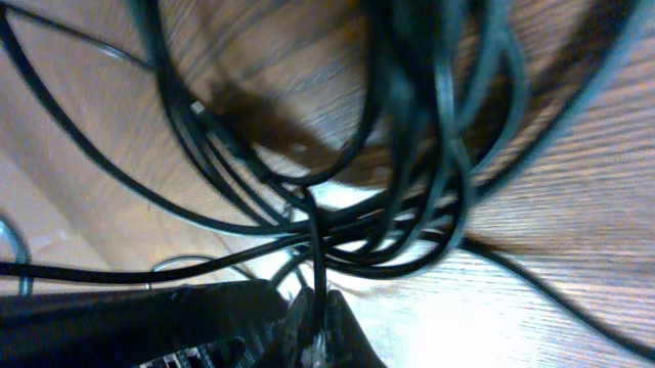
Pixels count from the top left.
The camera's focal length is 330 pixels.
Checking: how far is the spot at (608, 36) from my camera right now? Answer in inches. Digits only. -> 2.1
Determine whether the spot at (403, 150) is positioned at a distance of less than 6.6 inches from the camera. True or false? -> True.
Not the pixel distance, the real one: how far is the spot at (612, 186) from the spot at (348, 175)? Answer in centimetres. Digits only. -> 6.5
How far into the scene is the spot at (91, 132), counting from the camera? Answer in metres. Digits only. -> 0.241
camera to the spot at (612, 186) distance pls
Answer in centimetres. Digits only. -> 6.5
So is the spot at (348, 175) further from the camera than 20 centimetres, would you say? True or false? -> False.
